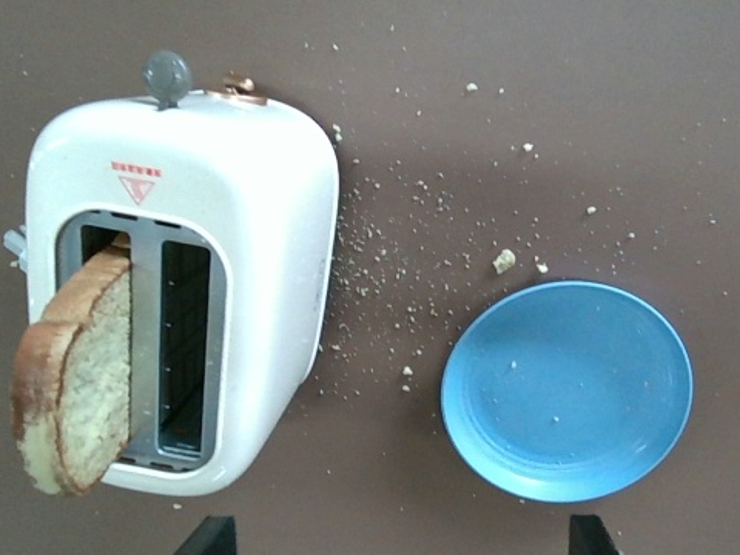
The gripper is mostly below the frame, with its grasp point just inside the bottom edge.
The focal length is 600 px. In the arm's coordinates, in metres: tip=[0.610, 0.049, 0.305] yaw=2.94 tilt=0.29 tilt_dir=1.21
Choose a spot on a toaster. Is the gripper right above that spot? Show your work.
Toaster: pixel (218, 187)
Where the gripper would land: (445, 235)
Gap right in the image: about -0.102 m
Gap up in the image: about 0.068 m
Image right, in the arm's axes = (cos(yaw), sin(yaw)) = (cos(2.94), sin(2.94)) = (-0.980, 0.200)
Image up, in the arm's axes = (-sin(yaw), cos(yaw)) = (-0.200, -0.980)
Move = gap right * image right + gap up * image up = -0.102 * (-0.980, 0.200) + 0.068 * (-0.200, -0.980) = (0.086, -0.087) m
New position = tip + move = (0.610, 0.049) + (0.086, -0.087) = (0.696, -0.038) m
Distance to move = sqrt(0.086^2 + (-0.087)^2) = 0.122 m
Lined up (within 0.02 m)? 0.122 >= 0.02, so no
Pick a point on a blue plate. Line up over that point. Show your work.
Blue plate: pixel (568, 392)
Where the gripper would land: (445, 235)
Gap right in the image: about 0.098 m
Gap up in the image: about -0.132 m
Image right, in the arm's axes = (cos(yaw), sin(yaw)) = (cos(2.94), sin(2.94)) = (-0.980, 0.200)
Image up, in the arm's axes = (-sin(yaw), cos(yaw)) = (-0.200, -0.980)
Move = gap right * image right + gap up * image up = 0.098 * (-0.980, 0.200) + (-0.132) * (-0.200, -0.980) = (-0.070, 0.149) m
New position = tip + move = (0.610, 0.049) + (-0.070, 0.149) = (0.540, 0.198) m
Distance to move = sqrt((-0.070)^2 + 0.149^2) = 0.165 m
Lined up already (within 0.02 m)? 0.165 >= 0.02, so no
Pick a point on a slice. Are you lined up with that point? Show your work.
Slice: pixel (71, 376)
Where the gripper would land: (445, 235)
Gap right in the image: about -0.159 m
Gap up in the image: about -0.005 m
Image right, in the arm's axes = (cos(yaw), sin(yaw)) = (cos(2.94), sin(2.94)) = (-0.980, 0.200)
Image up, in the arm's axes = (-sin(yaw), cos(yaw)) = (-0.200, -0.980)
Move = gap right * image right + gap up * image up = -0.159 * (-0.980, 0.200) + (-0.005) * (-0.200, -0.980) = (0.157, -0.027) m
New position = tip + move = (0.610, 0.049) + (0.157, -0.027) = (0.767, 0.022) m
Distance to move = sqrt(0.157^2 + (-0.027)^2) = 0.159 m
Lined up (within 0.02 m)? 0.159 >= 0.02, so no
